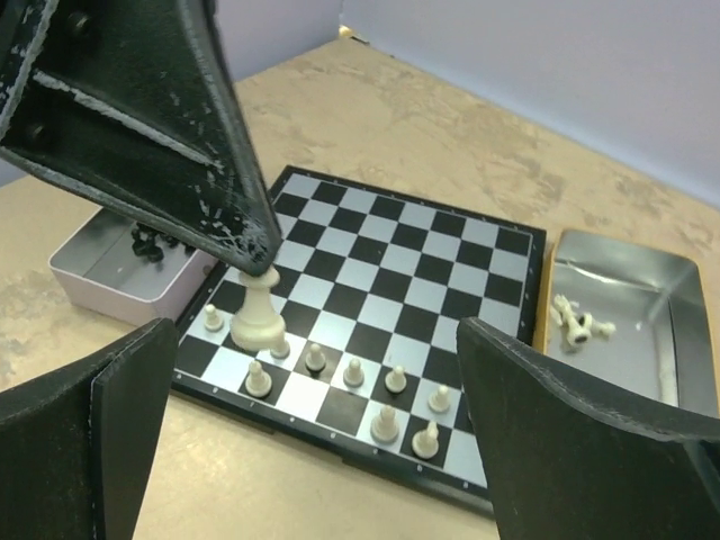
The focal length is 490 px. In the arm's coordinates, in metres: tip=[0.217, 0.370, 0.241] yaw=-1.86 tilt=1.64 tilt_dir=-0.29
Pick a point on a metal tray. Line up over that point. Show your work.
Metal tray: at (635, 284)
Where the gripper would land: (324, 538)
Gap right in the image ≈ 0.289 m
Gap up in the image ≈ 0.211 m
Image right, in the arm's axes = (cos(yaw), sin(yaw)) = (cos(-1.86), sin(-1.86)) = (-0.285, -0.958)
Image up, in the arm's axes = (-sin(yaw), cos(yaw)) = (0.958, -0.285)
Move = gap right * image right + gap up * image up = 0.289 * (-0.285, -0.958) + 0.211 * (0.958, -0.285) = (0.120, -0.337) m
Goal = tip + move = (0.217, 0.370) + (0.120, -0.337) = (0.337, 0.033) m
Distance to move = sqrt(0.120^2 + (-0.337)^2) = 0.358 m
Lined up to begin with (within 0.02 m)? 0.358 >= 0.02, so no
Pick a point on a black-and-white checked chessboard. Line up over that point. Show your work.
Black-and-white checked chessboard: at (396, 263)
Where the gripper would land: (324, 538)
Gap right in the image ≈ 0.067 m
Gap up in the image ≈ 0.224 m
Image right, in the arm's axes = (cos(yaw), sin(yaw)) = (cos(-1.86), sin(-1.86)) = (-0.285, -0.958)
Image up, in the arm's axes = (-sin(yaw), cos(yaw)) = (0.958, -0.285)
Move = gap right * image right + gap up * image up = 0.067 * (-0.285, -0.958) + 0.224 * (0.958, -0.285) = (0.195, -0.128) m
Goal = tip + move = (0.217, 0.370) + (0.195, -0.128) = (0.412, 0.242) m
Distance to move = sqrt(0.195^2 + (-0.128)^2) = 0.233 m
Lined up to begin with (within 0.02 m)? 0.233 >= 0.02, so no
